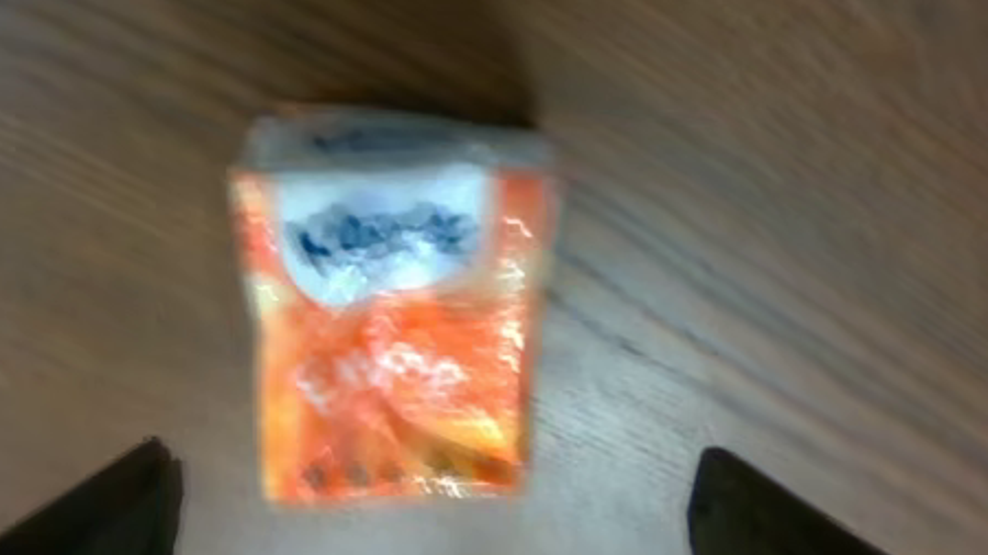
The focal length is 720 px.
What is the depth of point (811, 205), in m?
0.147
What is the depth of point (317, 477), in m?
0.144
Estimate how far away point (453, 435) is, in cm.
14.1
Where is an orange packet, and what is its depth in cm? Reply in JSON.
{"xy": [389, 202], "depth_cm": 11.9}
